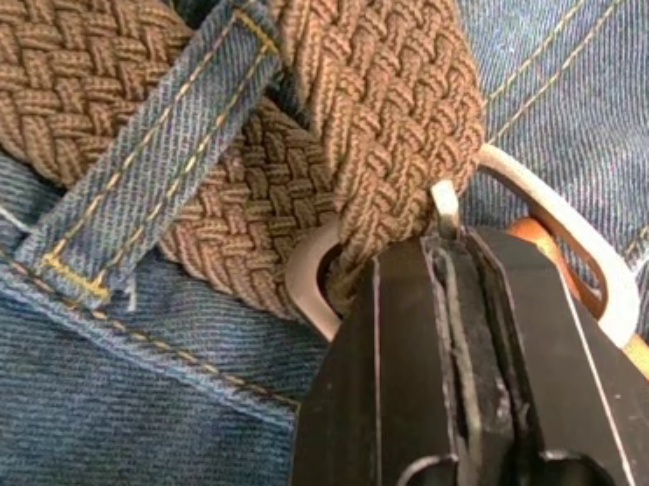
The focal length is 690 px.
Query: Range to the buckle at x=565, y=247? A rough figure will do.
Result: I'd say 10 cm.
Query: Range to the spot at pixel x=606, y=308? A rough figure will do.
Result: I'd say 9 cm.
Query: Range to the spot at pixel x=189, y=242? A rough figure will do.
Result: I'd say 10 cm.
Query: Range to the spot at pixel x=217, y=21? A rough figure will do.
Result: I'd say 10 cm.
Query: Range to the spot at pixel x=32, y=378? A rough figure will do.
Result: I'd say 10 cm.
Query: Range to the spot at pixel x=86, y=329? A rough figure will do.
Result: I'd say 10 cm.
